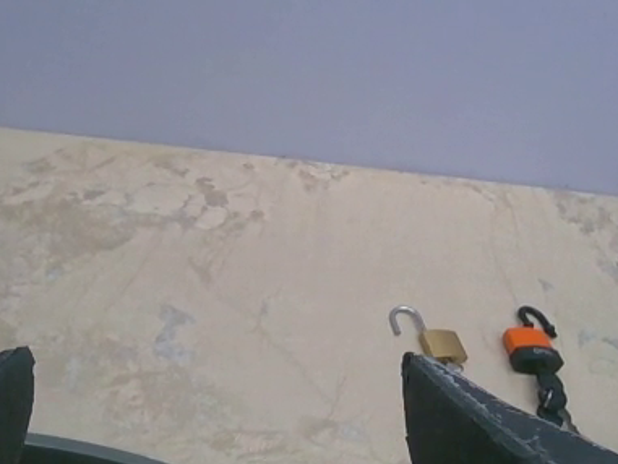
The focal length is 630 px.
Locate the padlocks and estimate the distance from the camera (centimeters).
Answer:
(532, 344), 60.9 centimeters

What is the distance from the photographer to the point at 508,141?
31.73 inches

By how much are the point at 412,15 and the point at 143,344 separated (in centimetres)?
42.4

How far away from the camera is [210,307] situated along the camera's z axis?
556 millimetres

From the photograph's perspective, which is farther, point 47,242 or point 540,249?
point 540,249

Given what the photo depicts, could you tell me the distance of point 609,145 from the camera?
0.840 meters

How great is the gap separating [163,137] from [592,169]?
557 mm

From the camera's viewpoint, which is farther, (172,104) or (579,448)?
(172,104)

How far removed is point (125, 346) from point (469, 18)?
18.74 inches

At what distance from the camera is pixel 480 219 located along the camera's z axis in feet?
2.545

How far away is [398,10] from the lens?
2.153ft

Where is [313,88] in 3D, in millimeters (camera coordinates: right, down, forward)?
(4, -156, 701)

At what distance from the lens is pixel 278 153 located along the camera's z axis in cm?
75.1

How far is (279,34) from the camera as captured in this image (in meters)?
0.649

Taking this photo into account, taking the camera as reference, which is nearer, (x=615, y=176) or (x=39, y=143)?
(x=39, y=143)

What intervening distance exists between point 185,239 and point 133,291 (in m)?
0.086

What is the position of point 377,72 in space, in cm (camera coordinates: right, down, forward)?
(7.2, -17.2, 70.3)

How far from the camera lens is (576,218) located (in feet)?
2.754
